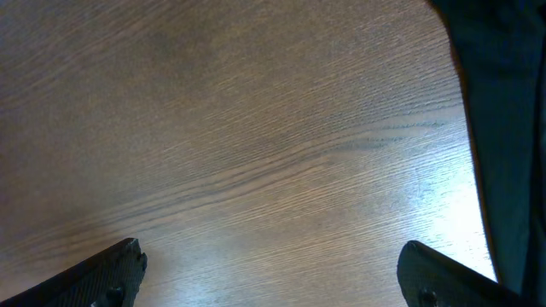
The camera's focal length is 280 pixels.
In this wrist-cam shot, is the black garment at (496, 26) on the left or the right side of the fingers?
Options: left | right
right
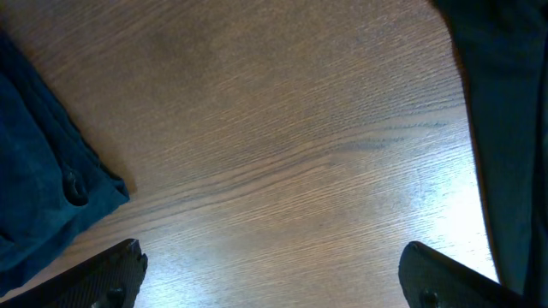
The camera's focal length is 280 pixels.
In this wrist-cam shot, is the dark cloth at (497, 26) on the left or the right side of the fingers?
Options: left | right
right
